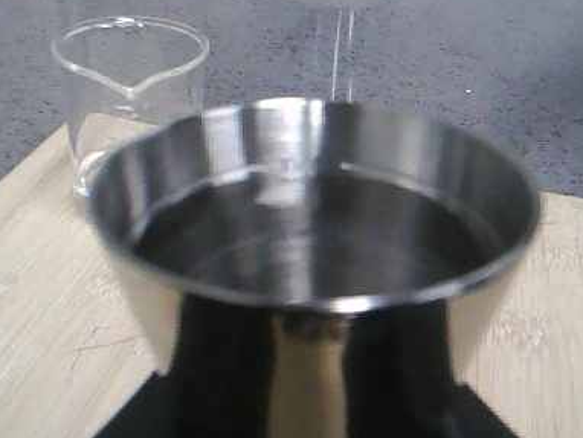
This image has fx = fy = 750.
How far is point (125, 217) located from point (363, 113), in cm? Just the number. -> 3.4
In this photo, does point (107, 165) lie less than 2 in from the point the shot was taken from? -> No
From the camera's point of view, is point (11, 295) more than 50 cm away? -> No
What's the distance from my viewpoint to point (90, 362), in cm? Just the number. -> 21.2
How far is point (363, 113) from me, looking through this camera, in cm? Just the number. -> 9.9
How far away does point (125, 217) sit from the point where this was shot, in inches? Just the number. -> 3.4
